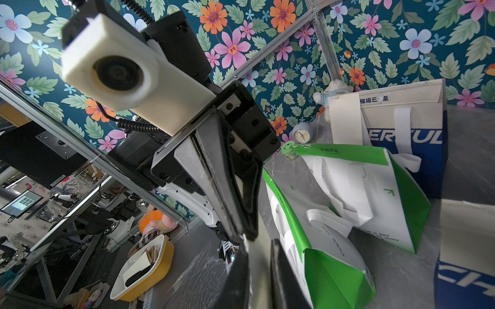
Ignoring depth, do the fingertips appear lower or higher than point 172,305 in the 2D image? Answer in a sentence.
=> In the 2D image, the fingertips appear higher than point 172,305.
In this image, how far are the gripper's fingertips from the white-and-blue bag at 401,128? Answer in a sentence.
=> The Euclidean distance from the gripper fingertips to the white-and-blue bag at 401,128 is 14.9 inches.
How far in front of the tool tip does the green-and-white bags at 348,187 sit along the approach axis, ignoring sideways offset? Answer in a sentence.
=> Only counting the approach direction, the green-and-white bags at 348,187 are forward of the fingertip plane by 7.6 inches.
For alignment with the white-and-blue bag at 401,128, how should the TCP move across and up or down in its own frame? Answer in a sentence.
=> Aligning the claw with the white-and-blue bag at 401,128 in the end effector's frame takes 10.9 inches right and 1.0 inches down.
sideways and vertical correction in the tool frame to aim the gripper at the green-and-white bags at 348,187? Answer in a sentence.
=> To center the green-and-white bags at 348,187 on the tool axis, the gripper moves 6.5 inches right and 4.3 inches down.
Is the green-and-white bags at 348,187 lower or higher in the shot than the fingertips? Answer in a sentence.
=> The green-and-white bags at 348,187 is higher in the shot.
